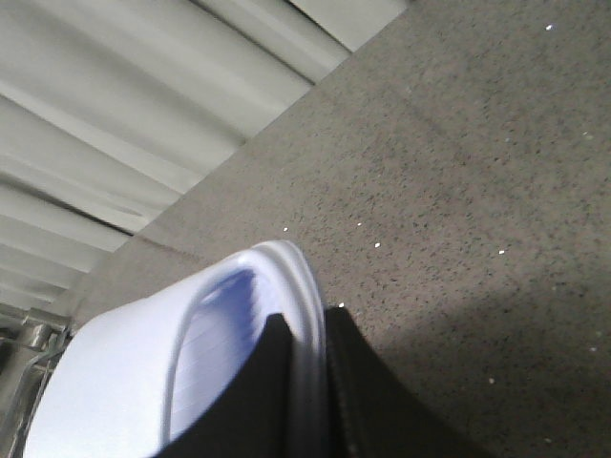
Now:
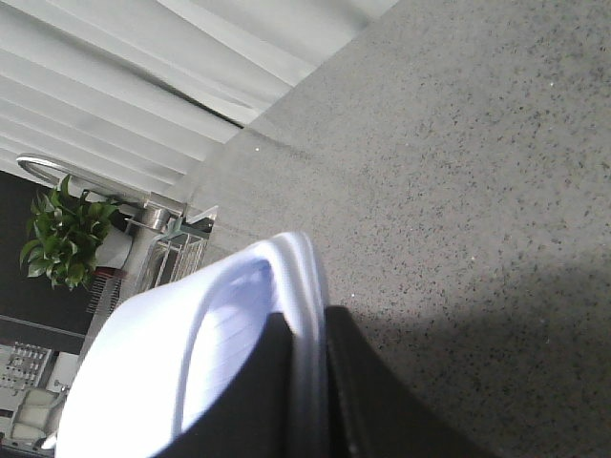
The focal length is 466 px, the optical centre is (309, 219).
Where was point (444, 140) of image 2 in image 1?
[311, 224]
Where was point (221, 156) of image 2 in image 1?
[109, 264]
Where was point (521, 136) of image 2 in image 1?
[363, 215]
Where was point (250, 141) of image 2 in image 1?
[140, 248]
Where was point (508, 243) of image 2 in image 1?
[361, 291]
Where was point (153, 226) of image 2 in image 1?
[32, 344]
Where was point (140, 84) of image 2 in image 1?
[26, 198]
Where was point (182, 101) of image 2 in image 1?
[70, 213]
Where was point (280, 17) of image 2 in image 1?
[170, 136]
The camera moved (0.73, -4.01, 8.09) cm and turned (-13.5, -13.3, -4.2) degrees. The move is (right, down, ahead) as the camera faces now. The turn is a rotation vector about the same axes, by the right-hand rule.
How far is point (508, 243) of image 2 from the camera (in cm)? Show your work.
In image 1: (361, 291)
Lens distortion: small
With the camera's turn undone = (361, 291) rotated by (13.5, 13.3, 4.2) degrees = (473, 189)
Parallax in y = 189 − 243 = -54 px
Pixels from centre = 189 − 219 = -30 px
Depth = (focal length × move down − pixels from centre × move ahead) / parallax = (466 × (-4.01) − (-30) × 8.09) / (-54) = (-1868.66 − (-242.7)) / (-54) = -1625.96 / (-54) = 30.1 cm
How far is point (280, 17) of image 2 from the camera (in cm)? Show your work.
In image 1: (170, 136)
Lens distortion: small
With the camera's turn undone = (170, 136) rotated by (13.5, 13.3, 4.2) degrees = (287, 15)
Parallax in x = 287 − 280 = 7 px, too small to triangulate
Depth ≈ 64.6 cm
